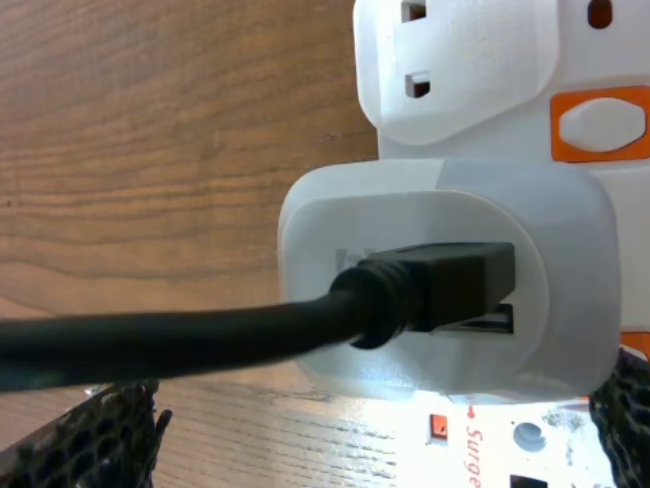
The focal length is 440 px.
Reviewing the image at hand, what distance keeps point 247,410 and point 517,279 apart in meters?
0.145

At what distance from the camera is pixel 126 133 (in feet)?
0.665

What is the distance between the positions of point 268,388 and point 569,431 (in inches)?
4.41

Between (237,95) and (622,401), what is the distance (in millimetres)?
154

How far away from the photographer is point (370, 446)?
0.157m

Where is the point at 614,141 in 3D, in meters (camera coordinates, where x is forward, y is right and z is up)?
(0.091, 0.063, 0.022)

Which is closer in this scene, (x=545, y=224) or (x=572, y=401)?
(x=545, y=224)

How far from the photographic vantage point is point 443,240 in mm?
75

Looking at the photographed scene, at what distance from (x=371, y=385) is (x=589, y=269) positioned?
46 millimetres

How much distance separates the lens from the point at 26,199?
0.248m

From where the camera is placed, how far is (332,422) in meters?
0.164

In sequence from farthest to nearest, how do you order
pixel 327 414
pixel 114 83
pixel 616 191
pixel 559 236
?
pixel 114 83
pixel 327 414
pixel 616 191
pixel 559 236

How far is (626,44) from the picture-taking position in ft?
0.290

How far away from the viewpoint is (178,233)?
0.633 ft

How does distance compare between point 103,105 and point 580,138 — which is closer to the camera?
point 580,138

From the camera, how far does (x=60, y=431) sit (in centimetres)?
7.4

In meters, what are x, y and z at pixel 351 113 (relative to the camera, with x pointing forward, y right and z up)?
(0.147, 0.009, 0.044)

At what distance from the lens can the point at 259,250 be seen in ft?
0.565

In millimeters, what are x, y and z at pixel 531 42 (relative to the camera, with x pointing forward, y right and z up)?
(92, 45, 44)

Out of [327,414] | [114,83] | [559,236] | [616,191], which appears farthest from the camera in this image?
[114,83]

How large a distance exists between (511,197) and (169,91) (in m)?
0.160

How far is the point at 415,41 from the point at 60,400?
26.2cm

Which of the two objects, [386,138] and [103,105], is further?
[103,105]
